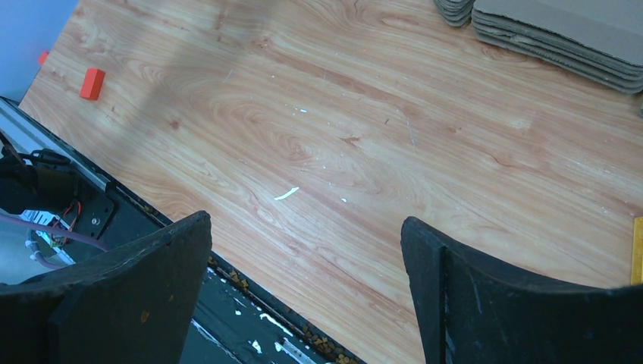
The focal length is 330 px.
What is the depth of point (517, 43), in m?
0.324
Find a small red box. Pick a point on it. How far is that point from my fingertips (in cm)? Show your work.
Where the fingertips would meet: at (305, 219), depth ≈ 14.9 cm
Small red box: at (95, 76), depth ≈ 52.3 cm
Ahead = object depth − fingertip depth = 52.3 − 14.9 = 37.4 cm
Right of the fingertips ≈ -35.7 cm
Down from the fingertips ≈ -18.7 cm
Straight-line distance = √(ahead² + right² + down²) = √(37.4² + (-35.7)² + (-18.7)²) = 55.0 cm
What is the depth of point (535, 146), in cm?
32.5
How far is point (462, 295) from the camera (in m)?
0.084
